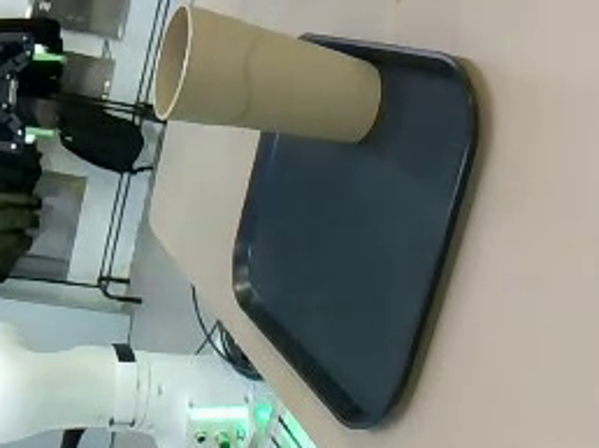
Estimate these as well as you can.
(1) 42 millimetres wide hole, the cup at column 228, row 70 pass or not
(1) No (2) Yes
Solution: (1)
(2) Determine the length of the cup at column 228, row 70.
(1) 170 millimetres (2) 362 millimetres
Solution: (1)
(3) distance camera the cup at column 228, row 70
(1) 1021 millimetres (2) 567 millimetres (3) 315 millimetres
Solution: (2)
